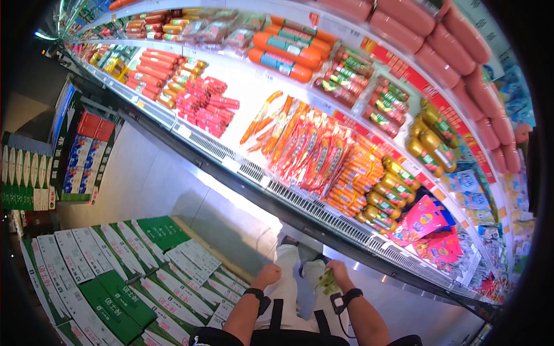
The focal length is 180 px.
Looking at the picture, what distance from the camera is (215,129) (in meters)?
0.792

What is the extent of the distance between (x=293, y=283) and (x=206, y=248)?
71.3 centimetres

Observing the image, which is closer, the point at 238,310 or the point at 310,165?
the point at 238,310

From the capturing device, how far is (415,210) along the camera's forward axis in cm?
60.7

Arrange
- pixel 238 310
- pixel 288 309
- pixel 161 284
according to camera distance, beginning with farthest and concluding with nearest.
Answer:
pixel 161 284 → pixel 288 309 → pixel 238 310

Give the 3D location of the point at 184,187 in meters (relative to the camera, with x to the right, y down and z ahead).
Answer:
(-0.641, 0.116, 1.232)

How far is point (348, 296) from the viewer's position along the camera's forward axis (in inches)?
15.64

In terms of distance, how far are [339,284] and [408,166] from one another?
0.477 m

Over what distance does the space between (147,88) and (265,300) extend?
4.402 ft

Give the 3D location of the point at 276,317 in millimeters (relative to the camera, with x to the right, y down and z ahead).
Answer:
(23, 446, 409)

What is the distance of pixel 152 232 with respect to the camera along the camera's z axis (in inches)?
32.84

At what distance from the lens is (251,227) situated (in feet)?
3.834

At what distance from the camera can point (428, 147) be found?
1.336 ft

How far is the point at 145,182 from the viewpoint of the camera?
1.345 m

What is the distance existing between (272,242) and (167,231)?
0.716 meters

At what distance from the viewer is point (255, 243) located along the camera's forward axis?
3.808 feet

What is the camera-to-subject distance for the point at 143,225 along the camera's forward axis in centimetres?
82.6

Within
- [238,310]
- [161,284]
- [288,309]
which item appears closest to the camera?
[238,310]

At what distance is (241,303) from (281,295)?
19.6cm

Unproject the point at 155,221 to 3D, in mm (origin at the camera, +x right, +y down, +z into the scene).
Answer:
(-733, 316, 947)

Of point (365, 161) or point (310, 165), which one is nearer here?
point (365, 161)

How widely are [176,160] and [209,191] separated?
1.217 feet
